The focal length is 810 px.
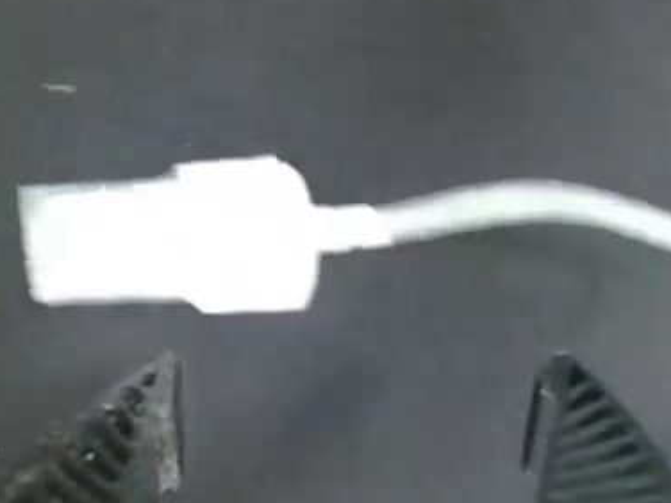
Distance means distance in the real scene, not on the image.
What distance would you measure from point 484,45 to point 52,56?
0.239 feet

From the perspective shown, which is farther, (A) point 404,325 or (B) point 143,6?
(A) point 404,325

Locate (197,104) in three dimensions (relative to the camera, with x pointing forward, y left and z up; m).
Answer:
(0.128, 0.022, 0.023)

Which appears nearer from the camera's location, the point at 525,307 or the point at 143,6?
the point at 143,6

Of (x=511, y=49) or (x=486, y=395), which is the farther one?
(x=486, y=395)

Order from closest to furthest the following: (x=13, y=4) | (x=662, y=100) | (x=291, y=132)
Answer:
(x=13, y=4)
(x=291, y=132)
(x=662, y=100)

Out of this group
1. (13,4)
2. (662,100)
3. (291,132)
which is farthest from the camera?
(662,100)

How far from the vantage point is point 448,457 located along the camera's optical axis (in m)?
0.210

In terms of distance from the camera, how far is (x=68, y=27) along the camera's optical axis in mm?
114

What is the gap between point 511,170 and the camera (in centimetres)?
16.3

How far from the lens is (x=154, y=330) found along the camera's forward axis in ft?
0.495

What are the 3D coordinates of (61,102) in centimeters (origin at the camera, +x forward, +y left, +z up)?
(11.9, 4.1, 2.2)

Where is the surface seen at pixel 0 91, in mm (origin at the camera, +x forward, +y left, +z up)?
(115, 48, 23)

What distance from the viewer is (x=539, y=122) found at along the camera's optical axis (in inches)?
6.26

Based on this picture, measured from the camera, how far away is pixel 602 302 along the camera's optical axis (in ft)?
0.650

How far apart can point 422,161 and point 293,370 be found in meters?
0.052

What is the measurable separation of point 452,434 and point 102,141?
4.77 inches

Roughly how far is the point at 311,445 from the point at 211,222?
6.9cm

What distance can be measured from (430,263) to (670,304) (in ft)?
0.250

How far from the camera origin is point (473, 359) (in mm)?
192

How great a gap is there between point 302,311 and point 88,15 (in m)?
0.072

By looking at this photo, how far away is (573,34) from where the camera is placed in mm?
151

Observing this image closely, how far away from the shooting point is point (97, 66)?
0.388ft
